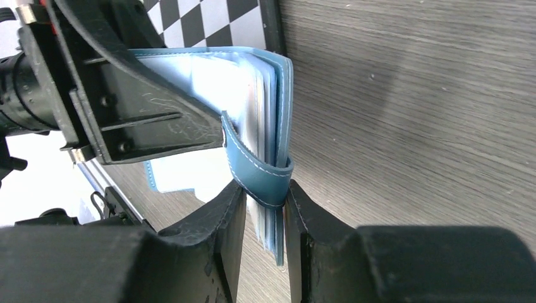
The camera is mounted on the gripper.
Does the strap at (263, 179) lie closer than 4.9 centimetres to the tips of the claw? yes
